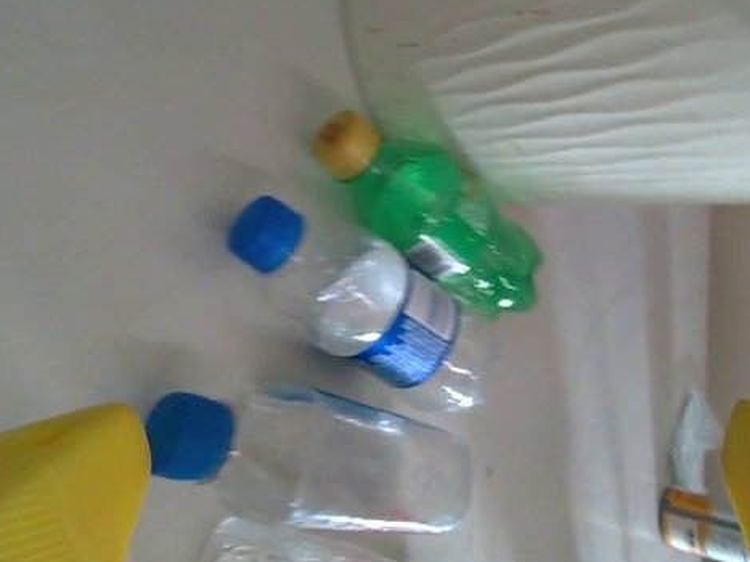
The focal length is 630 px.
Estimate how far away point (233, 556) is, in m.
0.28
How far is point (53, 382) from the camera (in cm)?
22.8
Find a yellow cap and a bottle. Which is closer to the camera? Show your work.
Yellow cap: pixel (349, 140), depth: about 28.9 cm
Bottle: pixel (299, 456), depth: about 25.4 cm
Compare the depths: 25.4 < 28.9
Answer: bottle
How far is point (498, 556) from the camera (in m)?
0.41
